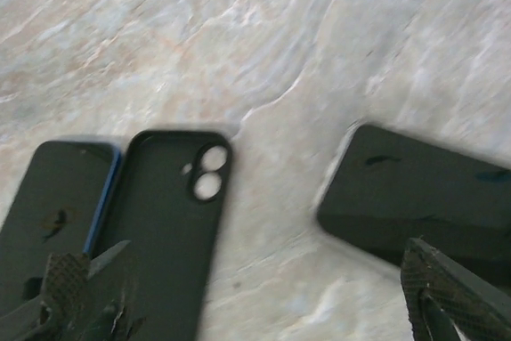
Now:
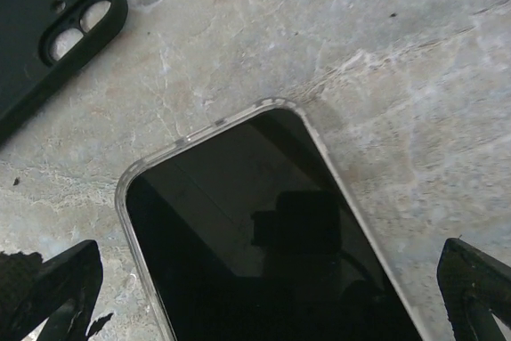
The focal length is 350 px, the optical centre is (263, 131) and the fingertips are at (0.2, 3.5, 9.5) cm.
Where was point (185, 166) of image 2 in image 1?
[338, 188]
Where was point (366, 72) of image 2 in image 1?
[382, 85]
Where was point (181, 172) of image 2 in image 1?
[338, 193]
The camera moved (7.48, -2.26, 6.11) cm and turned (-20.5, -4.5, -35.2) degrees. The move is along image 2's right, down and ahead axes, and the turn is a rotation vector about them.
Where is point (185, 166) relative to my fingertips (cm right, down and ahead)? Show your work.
Match in image 1: (338, 188)
Lens distortion: small
Without the rotation = (338, 188) rotated by (20.5, 4.5, 35.2) degrees = (355, 111)
Shift in x = 355 - 185 = 170 px
Pixels from centre = 355 - 263 = 92 px
Depth = (focal length * move right - pixels from centre * move ahead) / shift = (350 * 7.48 - 92 * 6.11) / 170 = (2618 - 562.12) / 170 = 2055.88 / 170 = 12.1 cm
Right of the camera = (x - centre x) * depth / focal length = (185 - 263) * 12.1 / 350 = -2.7 cm
Down from the camera = (y - centre y) * depth / focal length = (166 - 131) * 12.1 / 350 = 1.2 cm
Offset = (right, down, depth) - fingertips = (-2.7, 1.2, 12.1) - (0.2, 3.5, 9.5) = (-2.9, -2.3, 2.6) cm
Between the fingers? no
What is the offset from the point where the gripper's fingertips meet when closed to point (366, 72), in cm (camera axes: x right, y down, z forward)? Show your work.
Match in image 1: (382, 85)
Lens distortion: small
Without the rotation = (382, 85) rotated by (20.5, 4.5, 35.2) degrees = (468, 50)
Shift in x = 468 - 366 = 102 px
Pixels from centre = 468 - 263 = 205 px
Depth = (focal length * move right - pixels from centre * move ahead) / shift = (350 * 7.48 - 205 * 6.11) / 102 = (2618 - 1252.55) / 102 = 1365.45 / 102 = 13.4 cm
Right of the camera = (x - centre x) * depth / focal length = (366 - 263) * 13.4 / 350 = 3.9 cm
Down from the camera = (y - centre y) * depth / focal length = (72 - 131) * 13.4 / 350 = -2.3 cm
Offset = (right, down, depth) - fingertips = (3.9, -2.3, 13.4) - (0.2, 3.5, 9.5) = (3.7, -5.8, 3.9) cm
Between the fingers? no
